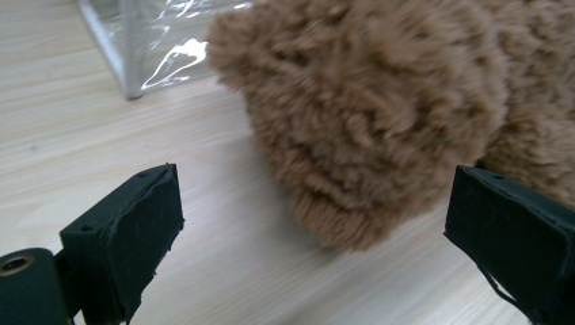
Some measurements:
[request] Which one's nearer, the bag seen at (148, 41) or the bear seen at (366, 115)? Format: JSON
[reply] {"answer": "bear"}
[request] Please give distance of the bear seen at (366, 115) from the bag seen at (148, 41). (Unit: cm) Format: JSON
[reply] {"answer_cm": 23.9}
[request] Can you tell how far the point at (285, 234) is from the camera (cm)? Format: JSON
[reply] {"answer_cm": 17.3}
[request] How much is the distance from the point at (274, 215) to the point at (525, 253) (cm)? Format: JSON
[reply] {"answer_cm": 13.0}
[request] Could you figure out which of the point at (121, 94) and the point at (178, 272) is farther away? Format: JSON
[reply] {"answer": "point at (121, 94)"}
[request] how far away is the point at (525, 253) from the camera in this shot
(Unit: cm) Format: JSON
[reply] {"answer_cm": 6.6}
[request] Let me know the depth of the point at (200, 271). (Unit: cm) Format: JSON
[reply] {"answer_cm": 15.6}
